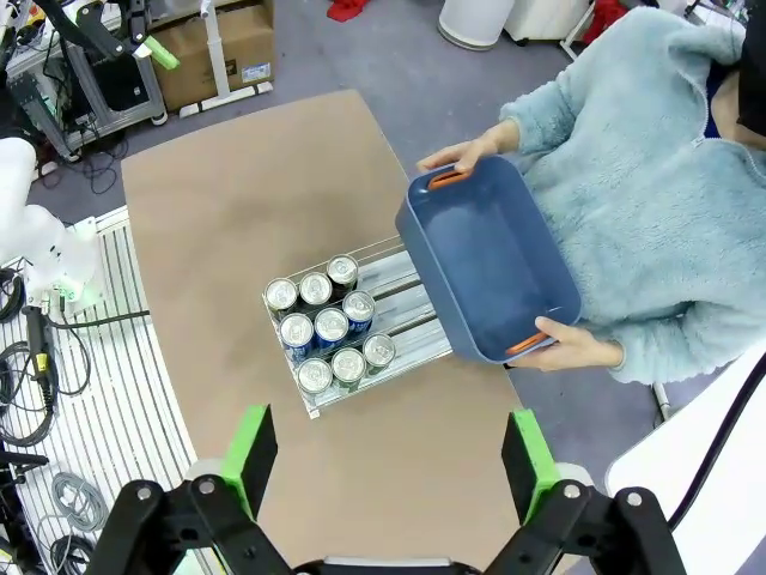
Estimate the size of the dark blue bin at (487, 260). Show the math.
Actual span ≈ 29.0 cm
Opposite edges: (445, 167), (529, 350)
Span in pixels = sqrt((529 - 445)^2 + (350 - 167)^2) = 201 px
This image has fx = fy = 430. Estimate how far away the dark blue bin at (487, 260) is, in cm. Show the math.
Depth = focal length * actual span / span in pixels = 430 * 29.0 / 201 = 62.0 cm
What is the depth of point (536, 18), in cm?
213.6
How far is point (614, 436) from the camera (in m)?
1.74
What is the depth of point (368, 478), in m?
0.71
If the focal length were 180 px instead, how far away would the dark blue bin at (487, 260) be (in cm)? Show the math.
Depth = focal length * actual span / span in pixels = 180 * 29.0 / 201 = 26.0 cm
